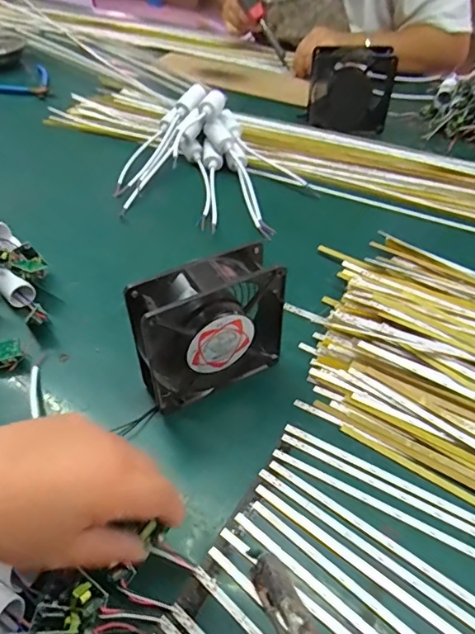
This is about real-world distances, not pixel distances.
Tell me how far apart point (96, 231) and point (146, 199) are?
0.082 meters

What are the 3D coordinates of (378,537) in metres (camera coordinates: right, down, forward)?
(0.100, 0.156, 0.352)

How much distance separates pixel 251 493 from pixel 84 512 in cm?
14.8

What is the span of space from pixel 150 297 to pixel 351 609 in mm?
251

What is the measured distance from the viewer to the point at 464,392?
40.0 cm

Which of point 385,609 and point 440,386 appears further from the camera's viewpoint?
point 440,386

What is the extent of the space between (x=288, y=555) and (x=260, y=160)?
0.543 m

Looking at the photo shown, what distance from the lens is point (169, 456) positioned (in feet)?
1.312

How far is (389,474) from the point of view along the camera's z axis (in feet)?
1.273

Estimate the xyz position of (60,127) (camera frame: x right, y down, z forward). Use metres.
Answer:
(-0.288, -0.308, 0.809)

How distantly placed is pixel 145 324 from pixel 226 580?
0.180 m

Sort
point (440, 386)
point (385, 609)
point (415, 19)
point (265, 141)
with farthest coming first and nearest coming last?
1. point (415, 19)
2. point (265, 141)
3. point (440, 386)
4. point (385, 609)

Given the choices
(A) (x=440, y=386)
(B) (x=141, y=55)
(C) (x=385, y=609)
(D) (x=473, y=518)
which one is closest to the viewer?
(C) (x=385, y=609)

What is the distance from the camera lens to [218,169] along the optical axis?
70.2 centimetres

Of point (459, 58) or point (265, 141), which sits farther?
point (459, 58)

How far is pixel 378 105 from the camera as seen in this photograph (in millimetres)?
787

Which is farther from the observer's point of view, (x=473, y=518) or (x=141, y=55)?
(x=141, y=55)

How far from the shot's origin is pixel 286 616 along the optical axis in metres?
0.230

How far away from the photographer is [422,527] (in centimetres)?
35.8

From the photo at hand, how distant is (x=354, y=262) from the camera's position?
534 mm

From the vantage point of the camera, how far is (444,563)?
0.340m

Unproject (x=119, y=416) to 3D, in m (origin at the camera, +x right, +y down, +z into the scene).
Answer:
(-0.101, 0.085, 0.425)

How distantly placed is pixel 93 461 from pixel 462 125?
74.8cm
